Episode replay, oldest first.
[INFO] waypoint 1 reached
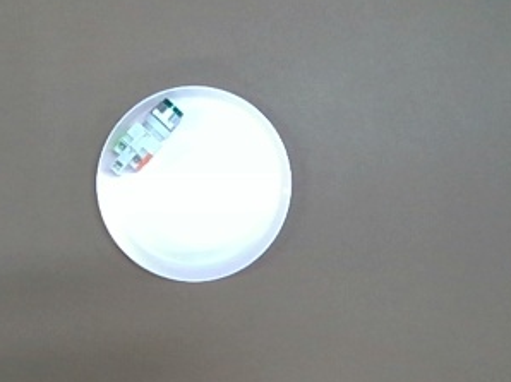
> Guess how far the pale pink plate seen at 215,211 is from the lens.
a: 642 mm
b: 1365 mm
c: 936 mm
a
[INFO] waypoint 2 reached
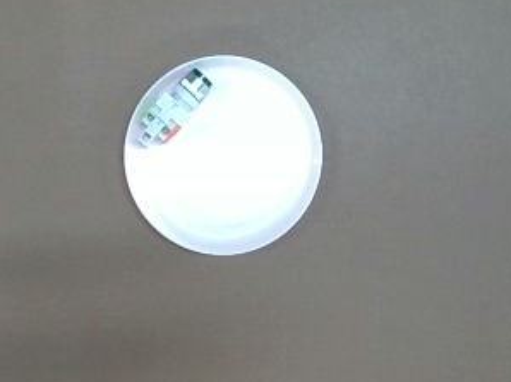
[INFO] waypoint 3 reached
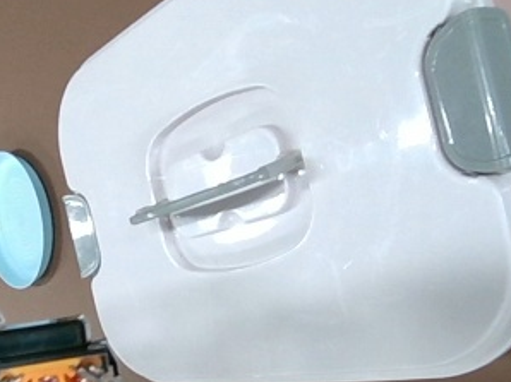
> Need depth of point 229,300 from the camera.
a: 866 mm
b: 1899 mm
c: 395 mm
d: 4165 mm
c
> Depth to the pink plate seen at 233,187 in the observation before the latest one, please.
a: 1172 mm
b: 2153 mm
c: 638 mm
c
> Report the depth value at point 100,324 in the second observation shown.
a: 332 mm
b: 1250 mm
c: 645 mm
c
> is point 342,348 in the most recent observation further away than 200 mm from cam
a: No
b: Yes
b
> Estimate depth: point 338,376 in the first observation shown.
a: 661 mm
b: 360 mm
a
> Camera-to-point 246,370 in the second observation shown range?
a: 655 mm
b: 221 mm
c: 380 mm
a
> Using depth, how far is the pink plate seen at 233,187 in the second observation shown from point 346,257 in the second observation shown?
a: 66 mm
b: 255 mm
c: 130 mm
c
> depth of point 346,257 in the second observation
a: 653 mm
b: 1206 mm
a
